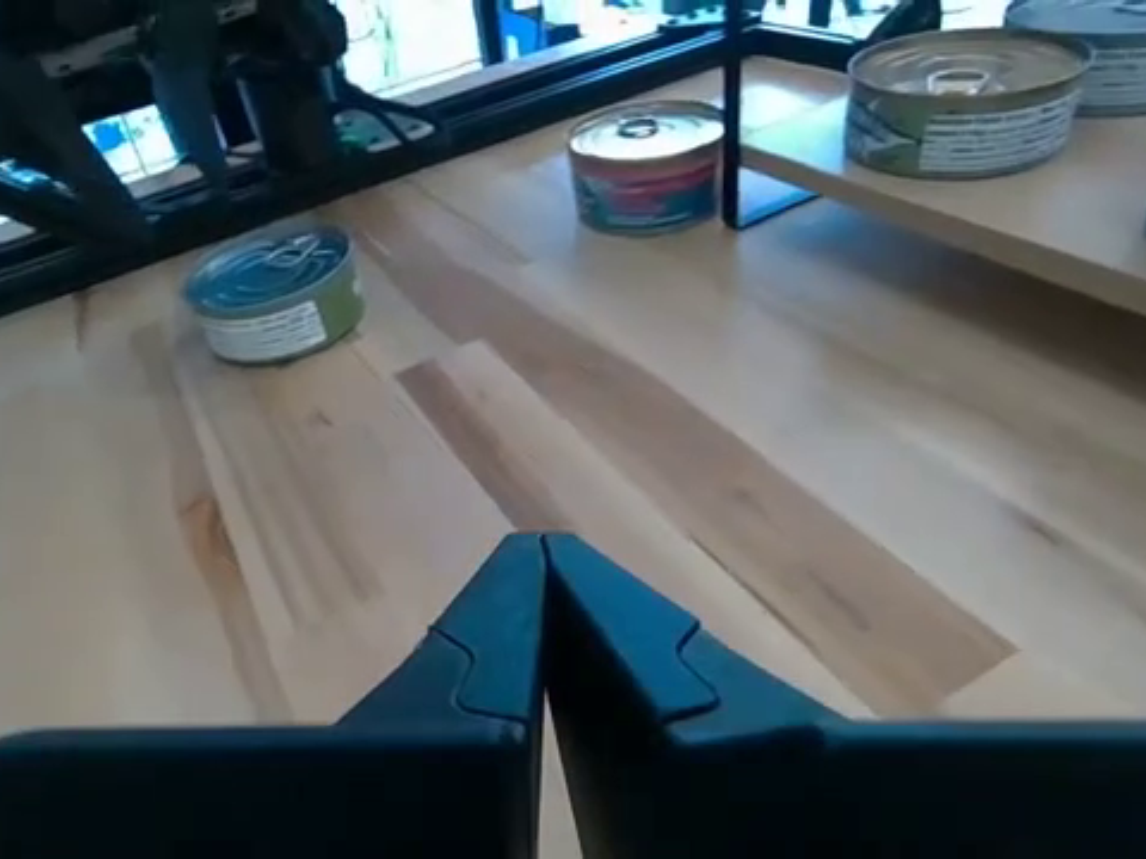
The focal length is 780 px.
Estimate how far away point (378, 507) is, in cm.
28.2
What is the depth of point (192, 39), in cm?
33.4
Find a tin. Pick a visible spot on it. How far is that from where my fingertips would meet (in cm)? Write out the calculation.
Where the fingertips would meet: at (547, 562), depth ≈ 10.9 cm
Tin: at (643, 146), depth ≈ 39.2 cm
Ahead = object depth - fingertip depth = 39.2 - 10.9 = 28.3 cm
Right of the fingertips ≈ 7.6 cm
Down from the fingertips ≈ -16.2 cm
Total distance = √(ahead² + right² + down²) = √(28.3² + 7.6² + (-16.2)²) = 33.5 cm
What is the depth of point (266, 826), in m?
0.036
